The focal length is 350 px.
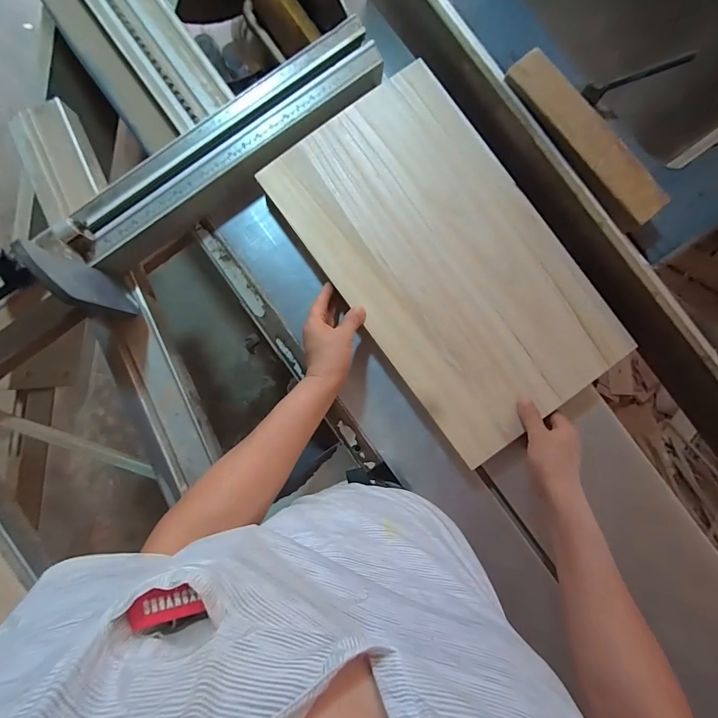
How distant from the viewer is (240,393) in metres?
1.539

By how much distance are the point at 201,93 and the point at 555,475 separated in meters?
0.896

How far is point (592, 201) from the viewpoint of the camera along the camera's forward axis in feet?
1.654

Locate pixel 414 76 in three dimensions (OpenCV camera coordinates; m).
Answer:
(0.086, -0.439, 0.550)

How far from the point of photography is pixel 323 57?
0.537m

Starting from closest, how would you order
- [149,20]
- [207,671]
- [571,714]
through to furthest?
[207,671], [571,714], [149,20]

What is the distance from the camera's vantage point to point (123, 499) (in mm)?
1578

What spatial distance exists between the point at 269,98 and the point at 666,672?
85.0 cm

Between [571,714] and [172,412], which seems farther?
[172,412]

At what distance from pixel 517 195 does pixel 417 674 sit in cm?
58.2

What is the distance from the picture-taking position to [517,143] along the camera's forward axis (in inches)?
21.10

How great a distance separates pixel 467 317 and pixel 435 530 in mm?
301

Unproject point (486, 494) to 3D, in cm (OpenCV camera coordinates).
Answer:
(20.9, 22.3, 58.1)

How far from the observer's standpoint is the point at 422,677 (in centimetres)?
20.4

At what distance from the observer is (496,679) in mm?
216

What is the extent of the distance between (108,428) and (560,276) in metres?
1.592

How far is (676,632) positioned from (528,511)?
40.0 cm

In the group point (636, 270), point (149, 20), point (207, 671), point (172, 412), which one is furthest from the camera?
point (149, 20)

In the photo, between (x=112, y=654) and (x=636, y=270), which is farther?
(x=636, y=270)

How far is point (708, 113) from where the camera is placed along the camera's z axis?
57.9cm

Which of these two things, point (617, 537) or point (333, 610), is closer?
point (333, 610)

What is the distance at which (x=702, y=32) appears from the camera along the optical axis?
57.7cm

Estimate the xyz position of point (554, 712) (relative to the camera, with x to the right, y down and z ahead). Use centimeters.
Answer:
(11.8, 21.4, 21.5)
